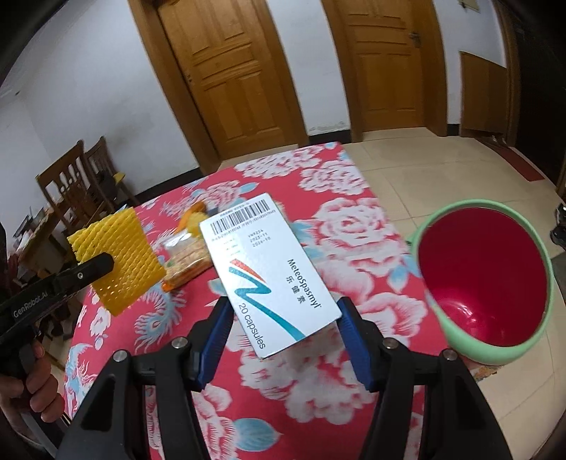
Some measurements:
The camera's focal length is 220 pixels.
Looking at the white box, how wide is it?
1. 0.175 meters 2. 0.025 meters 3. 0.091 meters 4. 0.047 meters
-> 4
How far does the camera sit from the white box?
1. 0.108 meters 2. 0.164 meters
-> 1
